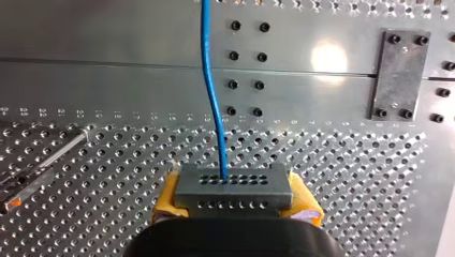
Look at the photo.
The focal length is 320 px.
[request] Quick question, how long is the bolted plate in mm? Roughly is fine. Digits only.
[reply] 99
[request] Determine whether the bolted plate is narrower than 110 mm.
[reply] Yes.
